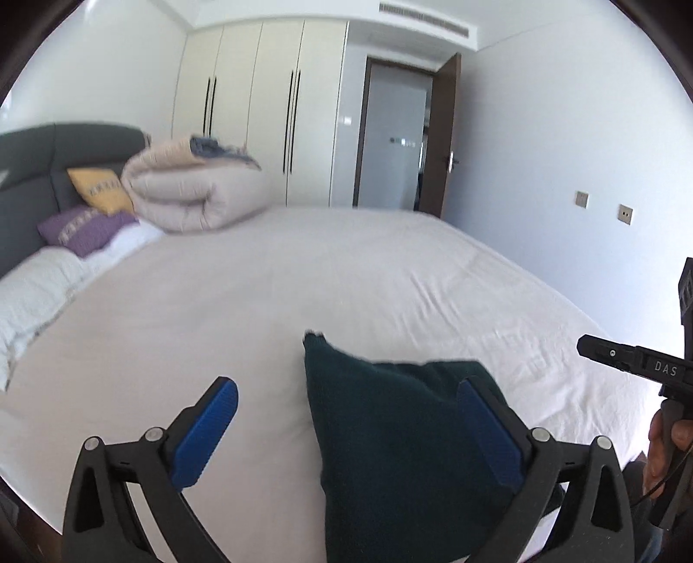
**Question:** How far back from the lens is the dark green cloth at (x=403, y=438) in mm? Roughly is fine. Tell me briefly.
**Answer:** It's 240 mm away.

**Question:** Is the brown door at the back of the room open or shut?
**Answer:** Open

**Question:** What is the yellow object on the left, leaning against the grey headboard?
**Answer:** A pillow or cushion

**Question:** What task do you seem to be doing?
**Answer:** Handling or folding a dark green cloth

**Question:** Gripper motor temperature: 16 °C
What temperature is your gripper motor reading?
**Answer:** My gripper motor is reading 16 °C.

